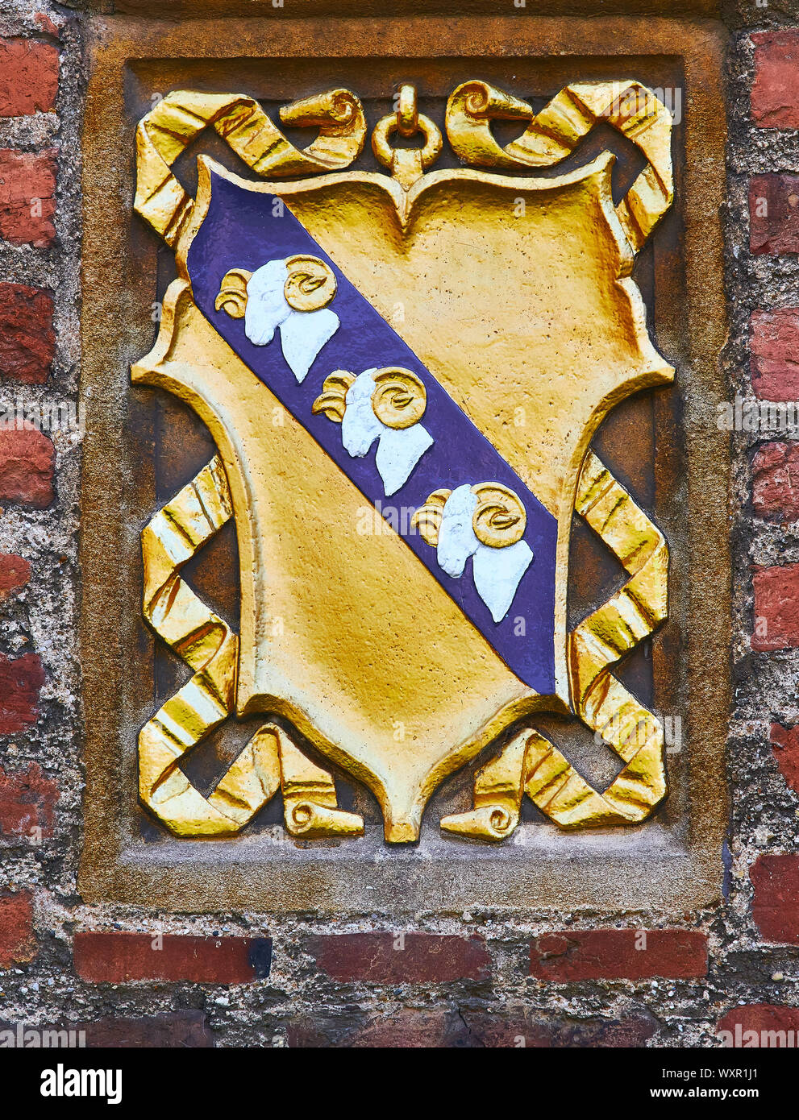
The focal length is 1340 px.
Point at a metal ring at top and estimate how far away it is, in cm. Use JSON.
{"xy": [393, 126], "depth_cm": 89.2}
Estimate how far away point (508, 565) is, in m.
0.874
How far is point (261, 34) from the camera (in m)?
0.889
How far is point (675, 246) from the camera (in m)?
0.897
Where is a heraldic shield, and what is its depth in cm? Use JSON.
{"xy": [401, 456], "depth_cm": 87.8}
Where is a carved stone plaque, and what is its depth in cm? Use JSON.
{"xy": [405, 470], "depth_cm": 87.8}
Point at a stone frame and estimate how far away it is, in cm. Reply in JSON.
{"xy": [126, 506], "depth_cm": 89.1}
